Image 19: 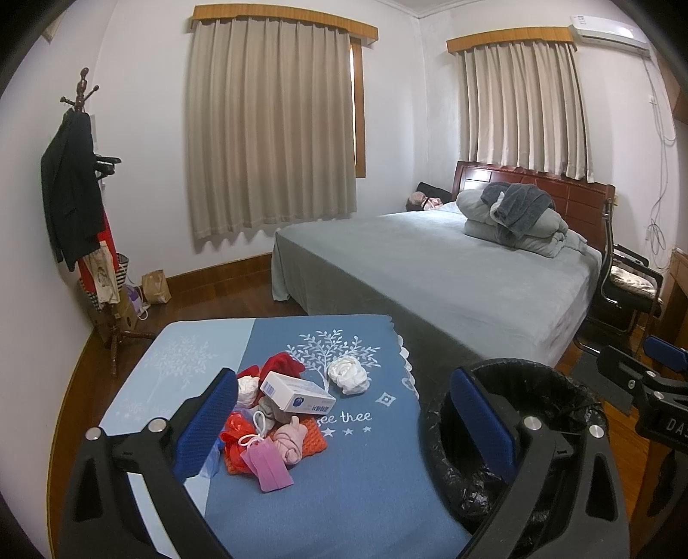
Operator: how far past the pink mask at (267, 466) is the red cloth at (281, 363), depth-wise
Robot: 5.6 inches
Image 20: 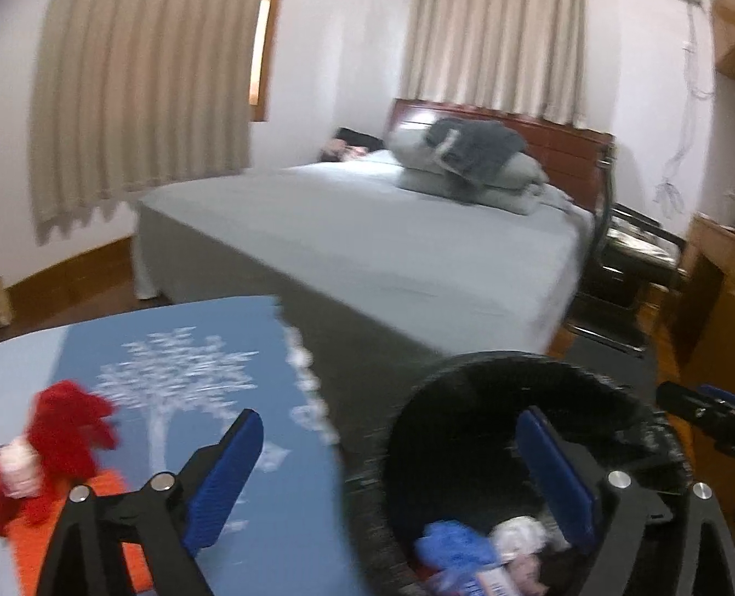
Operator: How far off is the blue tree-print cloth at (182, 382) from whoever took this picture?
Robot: 11.9 inches
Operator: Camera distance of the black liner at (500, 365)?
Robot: 13.4 inches
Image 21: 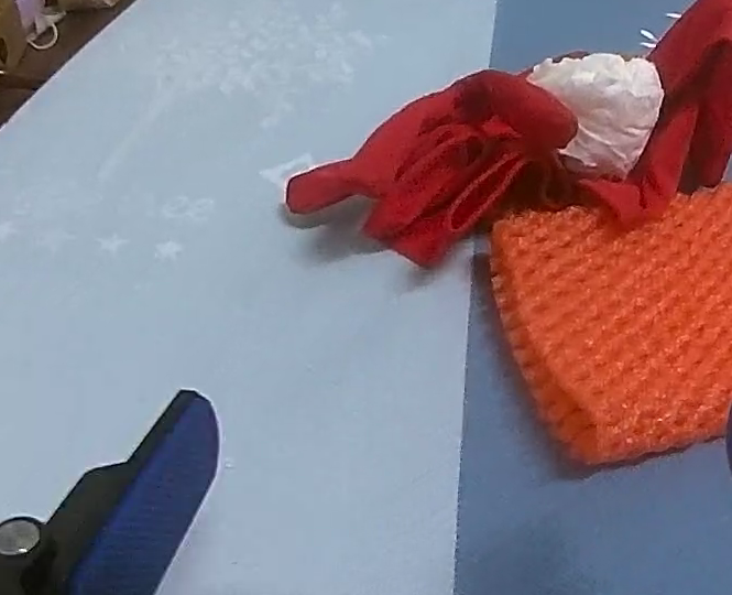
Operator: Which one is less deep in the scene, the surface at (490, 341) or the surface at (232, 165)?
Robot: the surface at (490, 341)
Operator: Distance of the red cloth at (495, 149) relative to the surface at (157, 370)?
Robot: 5.4 inches
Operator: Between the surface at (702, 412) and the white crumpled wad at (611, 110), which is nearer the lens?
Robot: the surface at (702, 412)
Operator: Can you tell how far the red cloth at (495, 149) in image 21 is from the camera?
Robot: 8.8 inches
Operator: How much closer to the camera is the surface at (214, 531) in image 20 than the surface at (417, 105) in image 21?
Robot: 6.8 inches
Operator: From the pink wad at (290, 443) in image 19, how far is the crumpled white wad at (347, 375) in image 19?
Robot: 6.3 inches
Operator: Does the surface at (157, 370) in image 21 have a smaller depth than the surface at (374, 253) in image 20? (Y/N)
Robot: Y
